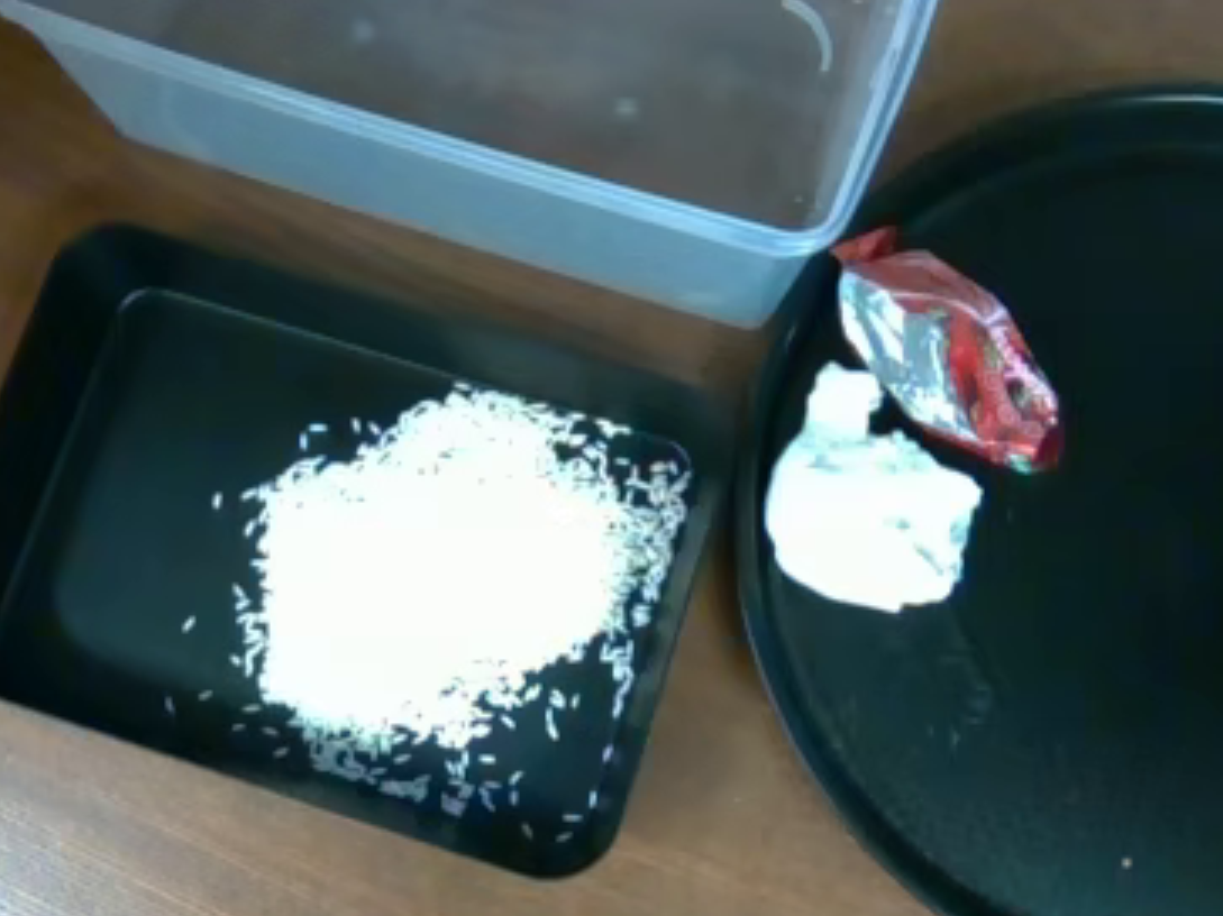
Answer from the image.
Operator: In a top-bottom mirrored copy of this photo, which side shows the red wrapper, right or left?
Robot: right
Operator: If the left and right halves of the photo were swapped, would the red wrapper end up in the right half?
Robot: no
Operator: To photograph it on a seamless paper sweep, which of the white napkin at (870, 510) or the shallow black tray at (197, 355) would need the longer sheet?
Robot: the shallow black tray
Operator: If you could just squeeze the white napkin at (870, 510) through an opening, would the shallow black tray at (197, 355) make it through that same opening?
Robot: no
